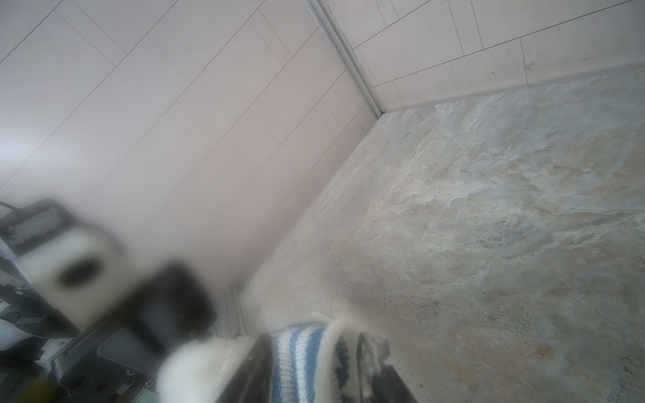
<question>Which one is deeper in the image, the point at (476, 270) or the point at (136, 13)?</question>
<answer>point at (136, 13)</answer>
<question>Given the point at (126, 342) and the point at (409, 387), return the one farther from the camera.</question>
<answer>point at (409, 387)</answer>
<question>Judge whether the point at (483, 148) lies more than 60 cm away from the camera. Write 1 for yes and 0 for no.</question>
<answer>0</answer>
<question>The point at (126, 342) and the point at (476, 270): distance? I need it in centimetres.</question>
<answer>36.9</answer>
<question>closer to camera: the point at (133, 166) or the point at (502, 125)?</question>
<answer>point at (502, 125)</answer>
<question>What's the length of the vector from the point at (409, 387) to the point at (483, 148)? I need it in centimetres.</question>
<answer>37.6</answer>
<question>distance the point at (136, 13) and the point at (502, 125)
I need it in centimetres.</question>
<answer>78.2</answer>
